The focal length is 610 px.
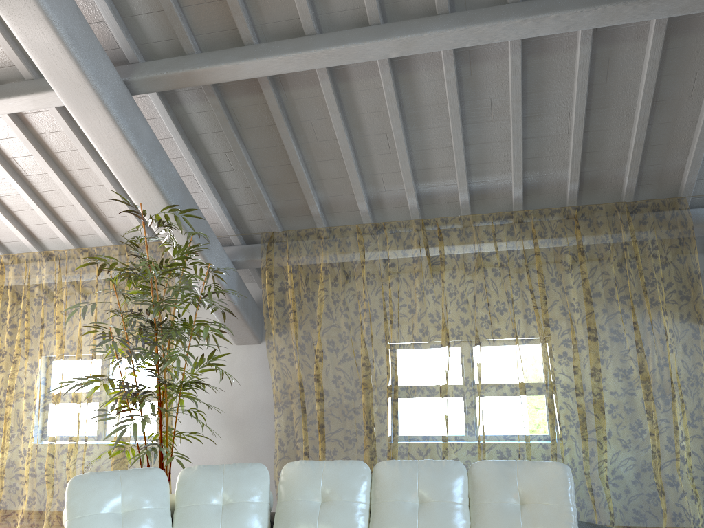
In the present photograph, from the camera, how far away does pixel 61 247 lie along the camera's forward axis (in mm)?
6159

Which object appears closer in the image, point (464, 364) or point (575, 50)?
point (575, 50)

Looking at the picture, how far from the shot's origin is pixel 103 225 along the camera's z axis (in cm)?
579

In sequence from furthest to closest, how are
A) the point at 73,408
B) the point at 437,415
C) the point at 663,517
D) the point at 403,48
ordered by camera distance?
the point at 73,408
the point at 437,415
the point at 663,517
the point at 403,48

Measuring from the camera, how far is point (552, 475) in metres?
2.83

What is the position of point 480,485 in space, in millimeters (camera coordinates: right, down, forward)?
(615, 1061, 2925)

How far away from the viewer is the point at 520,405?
1002cm

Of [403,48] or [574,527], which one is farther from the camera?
[403,48]

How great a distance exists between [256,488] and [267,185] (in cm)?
276

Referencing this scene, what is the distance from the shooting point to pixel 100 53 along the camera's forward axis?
12.7ft

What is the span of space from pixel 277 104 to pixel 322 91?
360mm

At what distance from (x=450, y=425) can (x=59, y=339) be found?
14.1m

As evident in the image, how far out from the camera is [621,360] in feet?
32.2

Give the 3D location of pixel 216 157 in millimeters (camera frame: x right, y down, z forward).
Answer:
(-1111, -869, 4988)

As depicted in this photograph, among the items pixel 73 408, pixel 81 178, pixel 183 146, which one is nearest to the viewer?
pixel 183 146

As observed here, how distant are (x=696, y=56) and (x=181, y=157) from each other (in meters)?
3.81

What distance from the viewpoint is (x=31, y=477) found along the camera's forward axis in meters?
13.0

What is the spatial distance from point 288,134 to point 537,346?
717 cm

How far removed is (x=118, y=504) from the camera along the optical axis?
9.58ft

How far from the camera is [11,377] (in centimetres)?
2030

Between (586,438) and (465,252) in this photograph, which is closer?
(465,252)

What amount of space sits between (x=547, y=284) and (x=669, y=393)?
8.35ft

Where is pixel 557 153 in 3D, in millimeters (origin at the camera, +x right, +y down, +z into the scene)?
(1571, -842, 4650)
